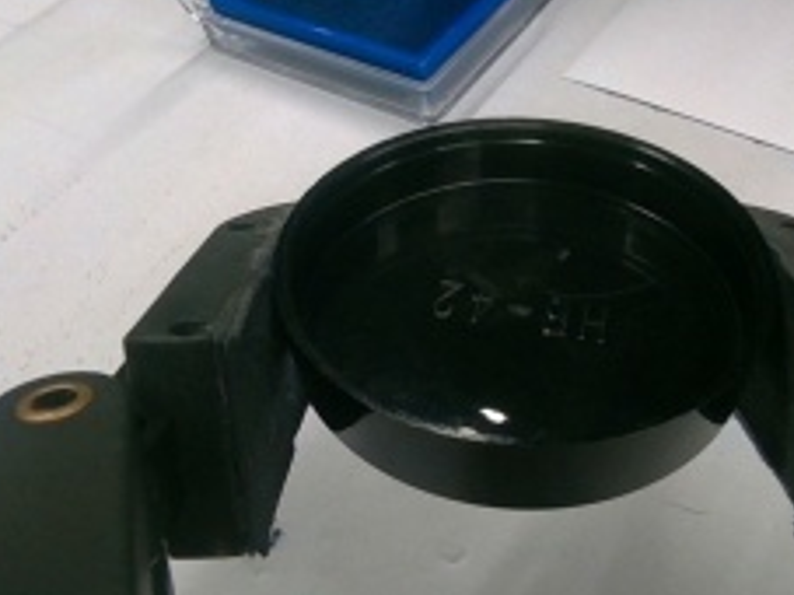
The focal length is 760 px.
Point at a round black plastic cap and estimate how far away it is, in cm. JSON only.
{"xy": [512, 341], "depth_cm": 10.1}
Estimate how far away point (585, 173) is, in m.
0.116
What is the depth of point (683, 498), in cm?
14.0
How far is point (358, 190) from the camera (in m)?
0.110
